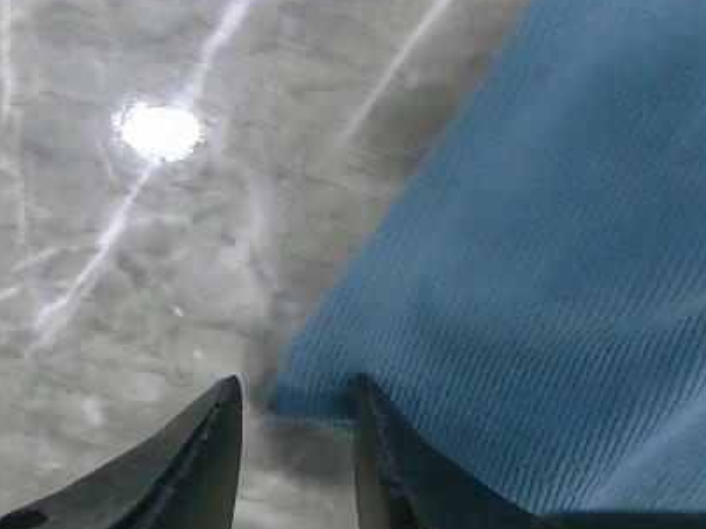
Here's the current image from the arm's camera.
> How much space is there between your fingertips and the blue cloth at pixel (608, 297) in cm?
6.6
